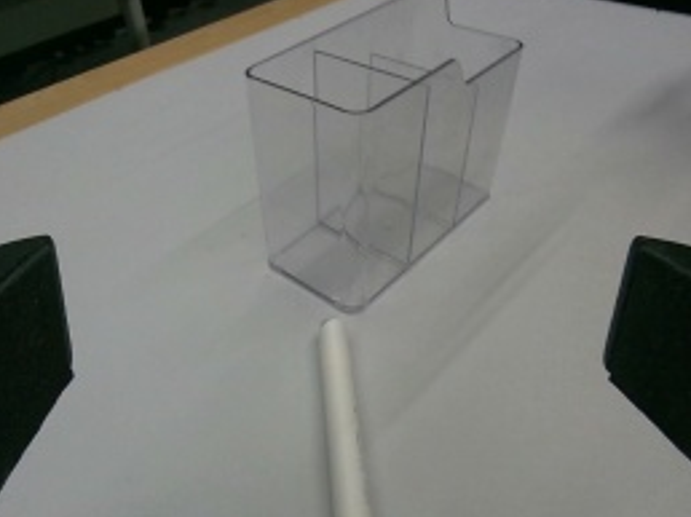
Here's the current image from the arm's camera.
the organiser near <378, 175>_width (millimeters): 143
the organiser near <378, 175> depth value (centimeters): 22.9
